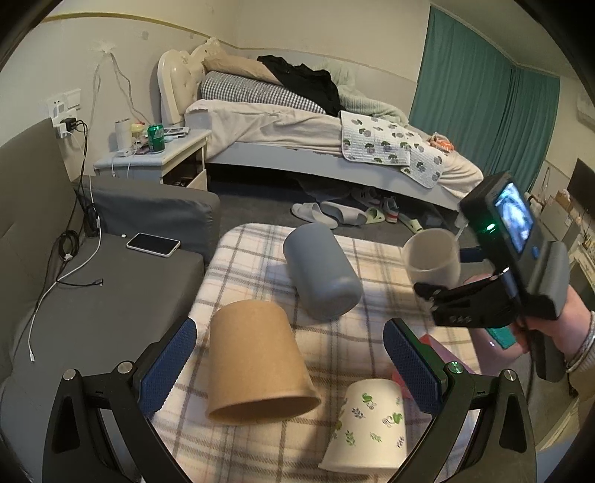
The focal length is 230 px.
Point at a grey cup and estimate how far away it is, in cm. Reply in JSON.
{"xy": [320, 271], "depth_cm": 23.9}
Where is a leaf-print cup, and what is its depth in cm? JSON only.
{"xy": [368, 424], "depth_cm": 12.9}
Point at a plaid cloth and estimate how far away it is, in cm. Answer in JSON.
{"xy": [260, 253], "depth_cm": 33.6}
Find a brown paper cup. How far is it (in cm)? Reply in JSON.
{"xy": [257, 357], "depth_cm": 14.1}
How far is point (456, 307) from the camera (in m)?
0.16
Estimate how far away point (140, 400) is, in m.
0.05
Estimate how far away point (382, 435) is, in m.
0.12
